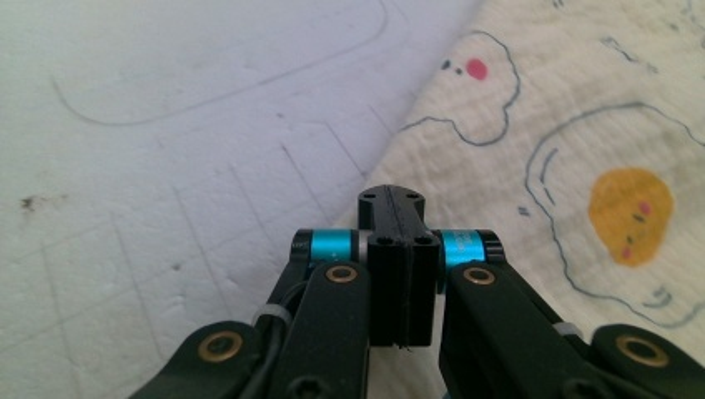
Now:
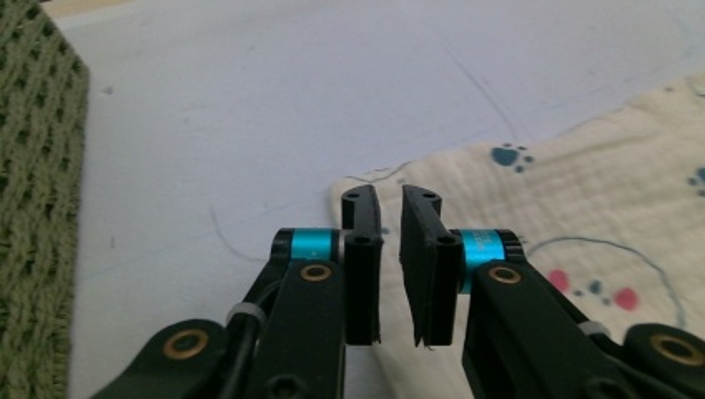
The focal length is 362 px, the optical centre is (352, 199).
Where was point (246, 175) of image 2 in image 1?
[98, 48]
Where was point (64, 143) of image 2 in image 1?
out of view
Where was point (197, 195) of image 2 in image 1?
[34, 69]
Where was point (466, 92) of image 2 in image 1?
out of view
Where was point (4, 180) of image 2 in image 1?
out of view
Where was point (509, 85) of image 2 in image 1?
out of view
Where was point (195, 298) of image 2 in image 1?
[38, 168]
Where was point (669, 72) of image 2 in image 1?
out of view
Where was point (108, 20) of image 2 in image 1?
out of view
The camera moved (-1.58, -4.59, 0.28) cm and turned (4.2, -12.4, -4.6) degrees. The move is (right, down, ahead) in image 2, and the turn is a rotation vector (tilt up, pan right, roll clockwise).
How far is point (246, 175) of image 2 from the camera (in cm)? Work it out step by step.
Same point in image 1: (98, 48)
Lens distortion: small
Corrected for the turn = (98, 48) rotated by (-4.2, 12.4, 4.6) degrees = (215, 79)
Shift in y = 79 - 175 = -96 px
Pixels from centre = 79 - 199 = -120 px
Depth = (focal length × move down - pixels from centre × move ahead) / shift = (362 × (-4.59) - (-120) × 0.28) / (-96) = (-1661.58 - (-33.6)) / (-96) = -1627.98 / (-96) = 17.0 cm
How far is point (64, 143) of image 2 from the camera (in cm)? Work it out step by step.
Same point in image 1: out of view, so can't triangulate
Depth by eye ≈ 16.3 cm
